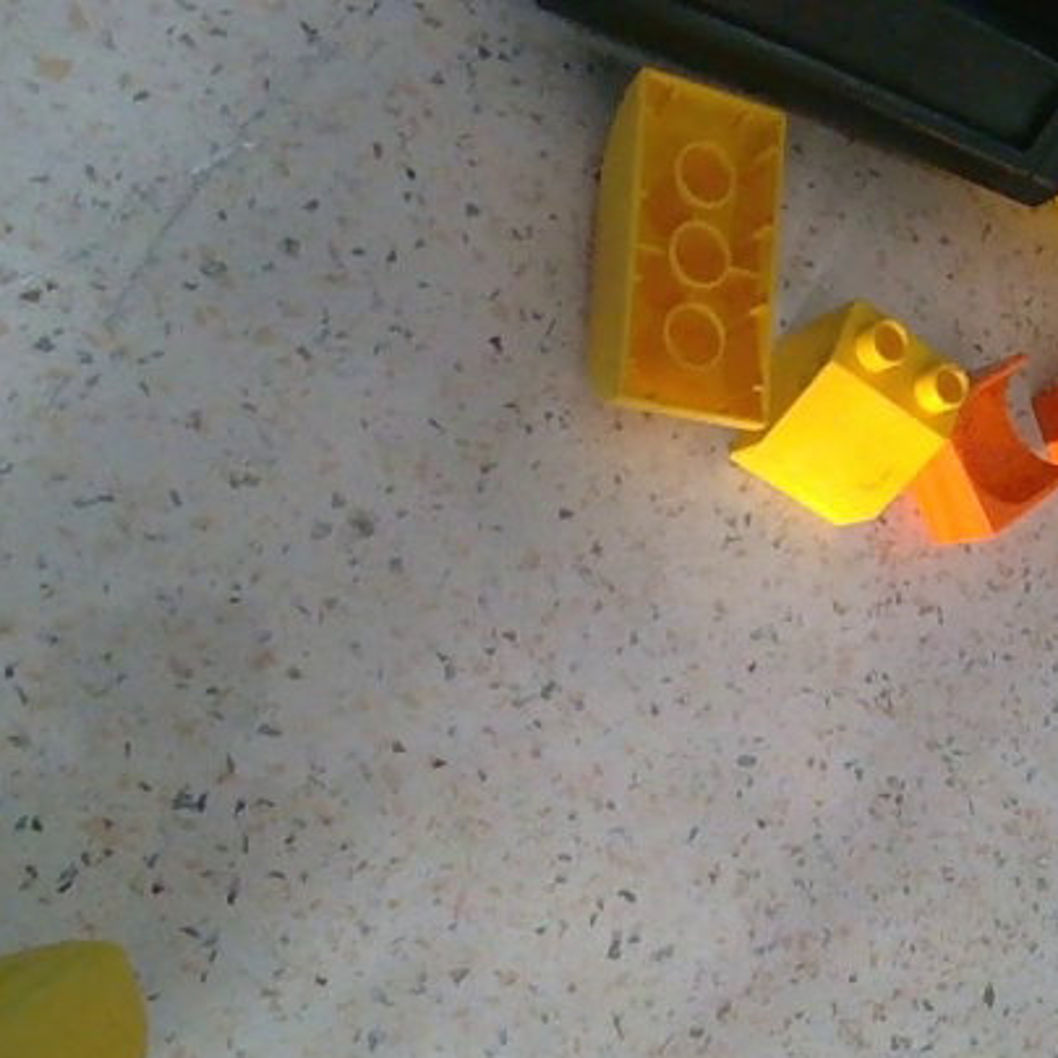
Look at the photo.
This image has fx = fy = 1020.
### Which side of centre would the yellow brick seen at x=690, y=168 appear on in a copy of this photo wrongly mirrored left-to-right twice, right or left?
right

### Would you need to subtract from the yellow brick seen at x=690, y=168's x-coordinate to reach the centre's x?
yes

